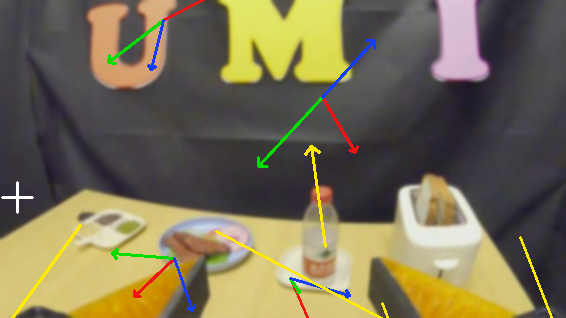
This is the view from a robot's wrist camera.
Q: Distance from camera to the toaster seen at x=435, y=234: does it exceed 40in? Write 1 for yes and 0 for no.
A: 0
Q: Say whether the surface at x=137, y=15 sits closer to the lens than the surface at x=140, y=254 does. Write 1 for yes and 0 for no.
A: 0
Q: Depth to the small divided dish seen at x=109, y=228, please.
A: 27.3in
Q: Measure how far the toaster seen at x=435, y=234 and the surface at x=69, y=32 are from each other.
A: 46.1in
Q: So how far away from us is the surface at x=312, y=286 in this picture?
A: 21.8in
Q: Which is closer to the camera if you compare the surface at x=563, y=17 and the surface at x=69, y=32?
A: the surface at x=563, y=17
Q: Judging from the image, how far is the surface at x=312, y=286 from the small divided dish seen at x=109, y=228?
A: 19.2in
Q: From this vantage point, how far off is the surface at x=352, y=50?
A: 29.6in
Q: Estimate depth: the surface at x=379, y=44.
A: 28.8in
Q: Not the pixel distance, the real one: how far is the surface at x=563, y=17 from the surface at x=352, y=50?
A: 25.2in
